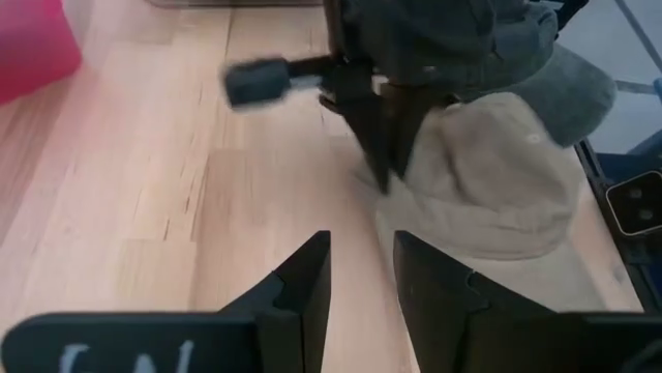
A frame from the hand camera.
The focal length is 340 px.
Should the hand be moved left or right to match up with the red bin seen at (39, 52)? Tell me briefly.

Easy: left.

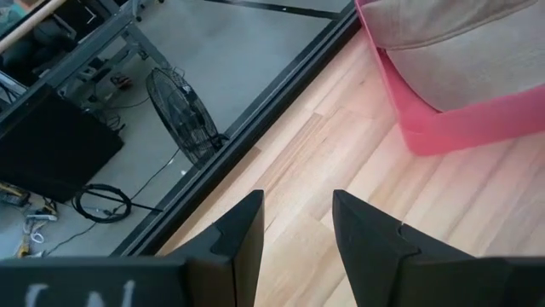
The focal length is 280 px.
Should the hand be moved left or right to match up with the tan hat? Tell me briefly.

Easy: right.

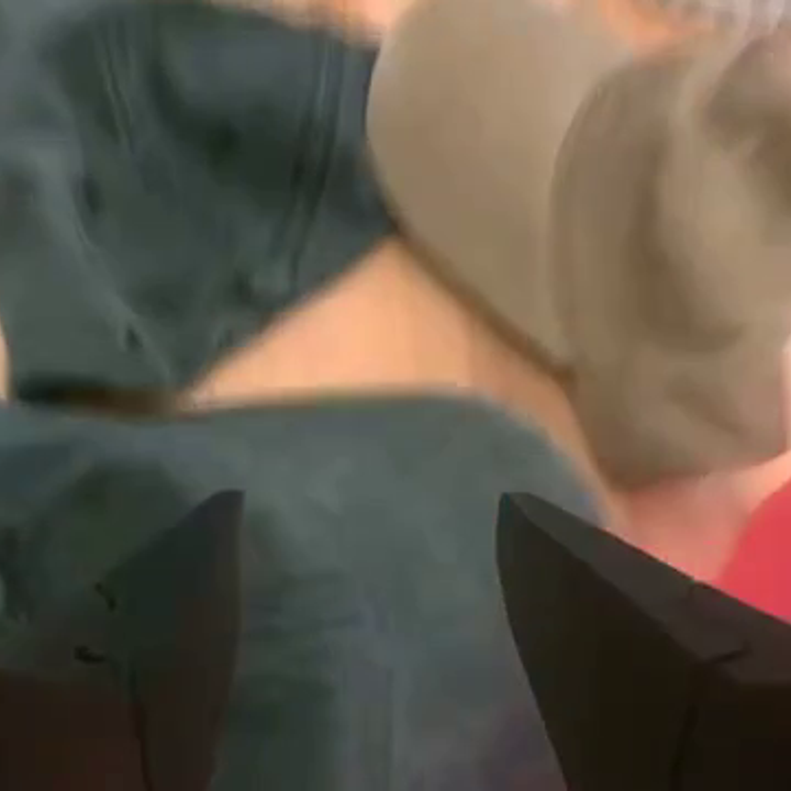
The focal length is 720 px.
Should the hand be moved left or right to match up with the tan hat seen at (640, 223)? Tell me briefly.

Easy: right.

